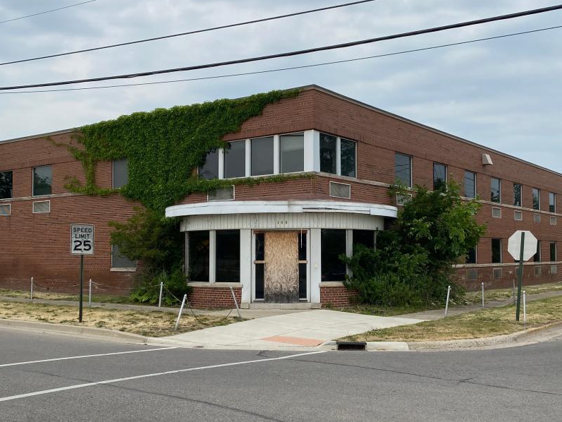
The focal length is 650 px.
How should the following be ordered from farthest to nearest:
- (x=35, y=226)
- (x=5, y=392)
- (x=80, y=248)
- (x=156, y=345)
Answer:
(x=35, y=226) → (x=80, y=248) → (x=156, y=345) → (x=5, y=392)

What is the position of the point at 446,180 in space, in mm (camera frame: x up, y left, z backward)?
(1360, -7323, -28403)

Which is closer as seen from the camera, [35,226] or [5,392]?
[5,392]

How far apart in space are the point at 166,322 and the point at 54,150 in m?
15.6

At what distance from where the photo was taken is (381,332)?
15.7 meters

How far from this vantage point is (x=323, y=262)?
21523 mm

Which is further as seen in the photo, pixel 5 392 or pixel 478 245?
pixel 478 245

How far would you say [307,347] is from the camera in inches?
553

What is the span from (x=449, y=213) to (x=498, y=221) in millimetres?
12738

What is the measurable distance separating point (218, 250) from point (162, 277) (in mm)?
2483

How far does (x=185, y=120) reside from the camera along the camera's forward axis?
2497 cm

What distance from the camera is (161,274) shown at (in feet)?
77.6

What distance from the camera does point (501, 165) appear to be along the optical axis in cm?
3464

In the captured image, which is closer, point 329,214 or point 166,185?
point 329,214

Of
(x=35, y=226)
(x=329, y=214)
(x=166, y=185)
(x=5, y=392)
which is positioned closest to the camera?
(x=5, y=392)

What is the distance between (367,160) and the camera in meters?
23.6

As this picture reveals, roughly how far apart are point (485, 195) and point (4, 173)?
24361 millimetres

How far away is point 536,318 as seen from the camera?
1794 centimetres

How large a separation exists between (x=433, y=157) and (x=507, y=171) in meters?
9.62

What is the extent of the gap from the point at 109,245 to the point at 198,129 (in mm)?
7229

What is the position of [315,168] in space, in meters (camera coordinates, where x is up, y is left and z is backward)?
(1.40, -1.15, -21.29)

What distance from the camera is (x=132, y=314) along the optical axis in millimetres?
19938

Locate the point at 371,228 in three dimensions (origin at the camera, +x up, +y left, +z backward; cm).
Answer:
(-64, -323, -2277)
